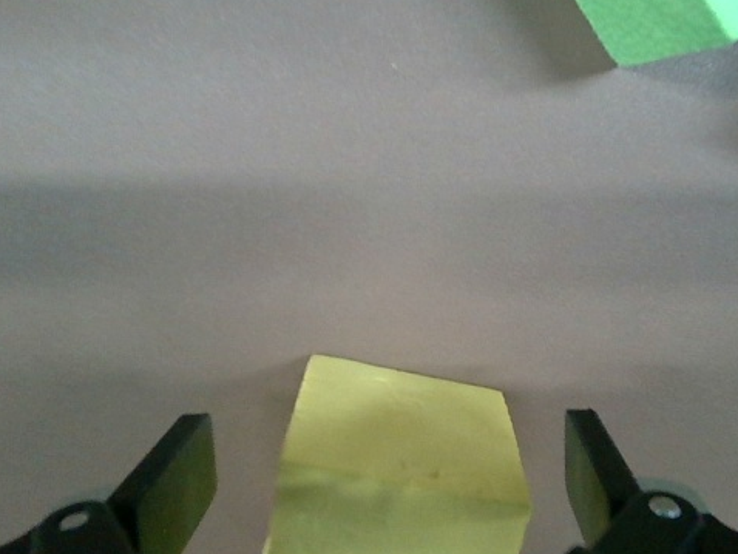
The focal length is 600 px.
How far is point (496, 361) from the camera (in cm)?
19.5
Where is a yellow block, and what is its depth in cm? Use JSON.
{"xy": [402, 477], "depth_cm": 13.9}
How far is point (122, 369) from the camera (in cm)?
19.1
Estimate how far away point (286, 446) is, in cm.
14.2
